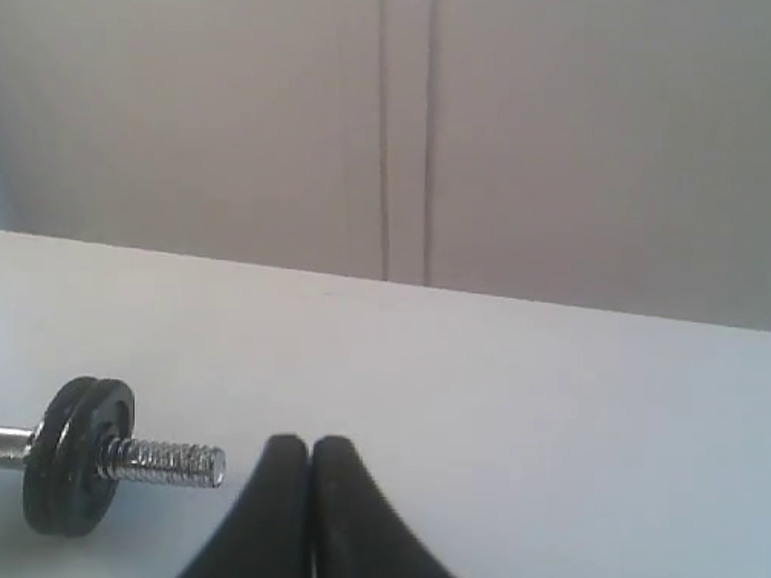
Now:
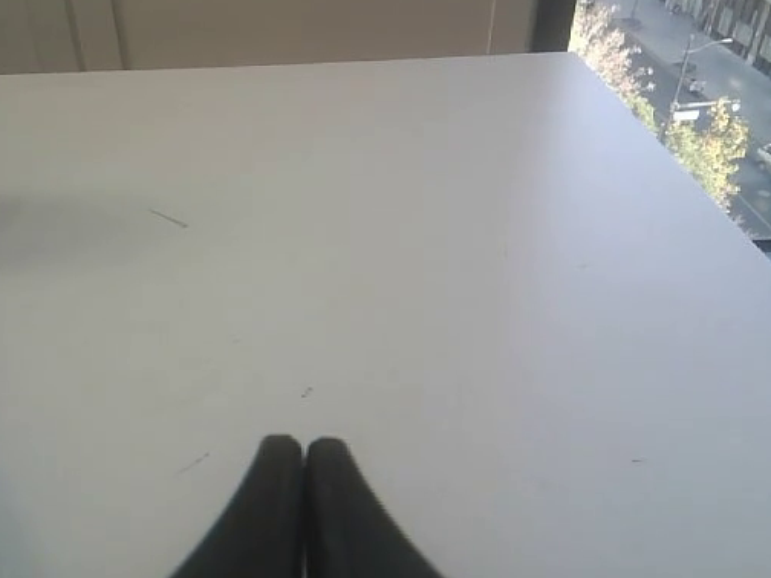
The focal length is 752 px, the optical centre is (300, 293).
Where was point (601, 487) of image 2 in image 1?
out of view
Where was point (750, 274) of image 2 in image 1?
out of view
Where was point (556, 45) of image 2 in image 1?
out of view
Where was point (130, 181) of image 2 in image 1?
[408, 506]
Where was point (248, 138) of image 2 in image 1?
[555, 463]
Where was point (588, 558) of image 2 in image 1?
out of view
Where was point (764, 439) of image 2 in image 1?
out of view
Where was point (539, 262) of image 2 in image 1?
out of view
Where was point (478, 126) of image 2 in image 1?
out of view
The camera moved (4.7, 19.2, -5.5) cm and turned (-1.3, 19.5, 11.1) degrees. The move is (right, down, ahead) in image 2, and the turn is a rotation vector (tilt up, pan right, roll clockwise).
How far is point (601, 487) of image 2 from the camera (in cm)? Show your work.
In image 1: out of view, so can't triangulate
Depth by eye ≈ 28.9 cm
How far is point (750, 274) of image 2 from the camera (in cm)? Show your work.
In image 1: out of view, so can't triangulate
Depth by eye ≈ 39.5 cm
